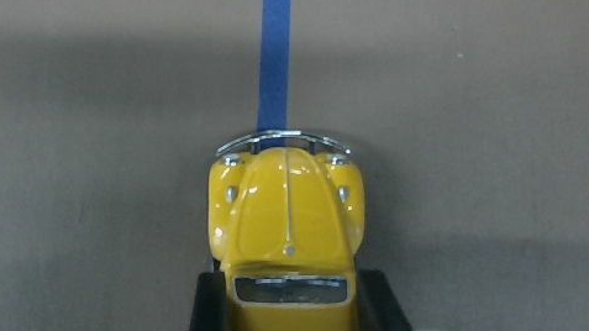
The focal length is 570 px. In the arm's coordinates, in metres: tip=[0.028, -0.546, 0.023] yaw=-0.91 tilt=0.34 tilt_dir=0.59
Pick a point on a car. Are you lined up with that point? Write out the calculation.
Car: pixel (287, 196)
Going straight down, the gripper lands at: (289, 311)
Gap right in the image: about -0.002 m
Gap up in the image: about 0.030 m
Image right, in the arm's axes = (cos(yaw), sin(yaw)) = (cos(-0.91), sin(-0.91)) = (0.614, -0.790)
Image up, in the arm's axes = (-sin(yaw), cos(yaw)) = (0.790, 0.614)
Move = gap right * image right + gap up * image up = -0.002 * (0.614, -0.790) + 0.030 * (0.790, 0.614) = (0.022, 0.020) m
New position = tip + move = (0.028, -0.546) + (0.022, 0.020) = (0.050, -0.526) m
Distance to move = sqrt(0.022^2 + 0.020^2) = 0.030 m
Lined up (within 0.02 m)? 0.030 >= 0.02, so no
